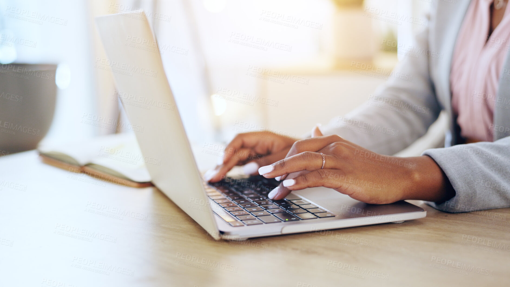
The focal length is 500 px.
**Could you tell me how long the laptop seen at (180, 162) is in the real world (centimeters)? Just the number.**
32.0

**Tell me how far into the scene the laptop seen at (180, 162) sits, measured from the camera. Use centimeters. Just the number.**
43.5

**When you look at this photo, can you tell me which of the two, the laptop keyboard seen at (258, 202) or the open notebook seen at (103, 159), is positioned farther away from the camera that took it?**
open notebook

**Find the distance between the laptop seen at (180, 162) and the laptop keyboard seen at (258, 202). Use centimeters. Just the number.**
11.1

